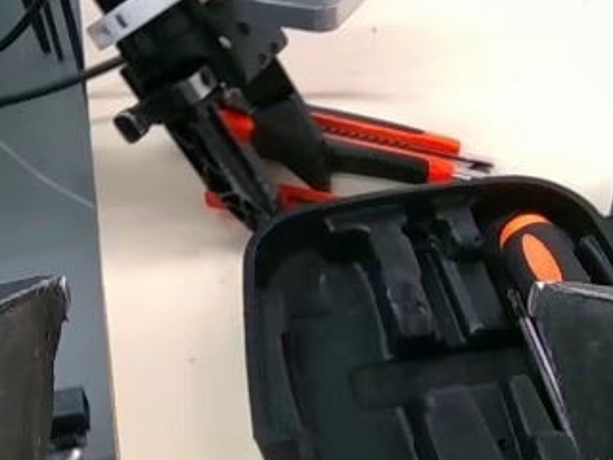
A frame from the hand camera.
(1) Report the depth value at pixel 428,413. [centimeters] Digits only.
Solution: 24.2
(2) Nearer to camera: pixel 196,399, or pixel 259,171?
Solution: pixel 196,399
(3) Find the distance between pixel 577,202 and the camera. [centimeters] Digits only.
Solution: 30.3
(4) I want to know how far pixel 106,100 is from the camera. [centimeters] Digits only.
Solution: 41.1
